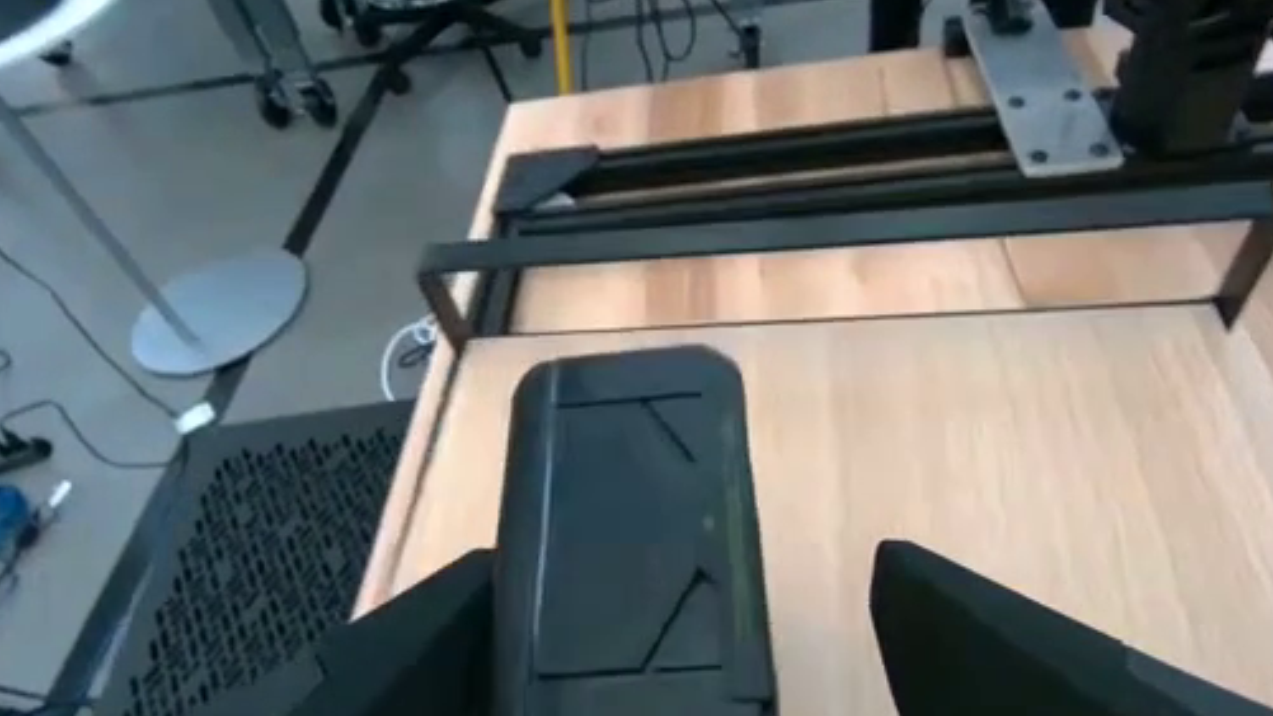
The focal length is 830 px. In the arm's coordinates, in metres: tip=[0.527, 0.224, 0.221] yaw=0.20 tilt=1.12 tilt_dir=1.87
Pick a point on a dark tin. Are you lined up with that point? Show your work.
Dark tin: pixel (633, 572)
Going straight down, the gripper lands at: (703, 583)
Offset right in the image ≈ -0.005 m
Offset up in the image ≈ -0.011 m
Image right, in the arm's axes = (cos(yaw), sin(yaw)) = (cos(0.20), sin(0.20)) = (0.980, 0.199)
Image up, in the arm's axes = (-sin(yaw), cos(yaw)) = (-0.199, 0.980)
Move = offset right * image right + offset up * image up = -0.005 * (0.980, 0.199) + (-0.011) * (-0.199, 0.980) = (-0.003, -0.012) m
Target = tip + move = (0.527, 0.224) + (-0.003, -0.012) = (0.524, 0.212) m
Distance to move = sqrt((-0.003)^2 + (-0.012)^2) = 0.012 m
Lined up (within 0.02 m)? 0.012 < 0.02, so yes
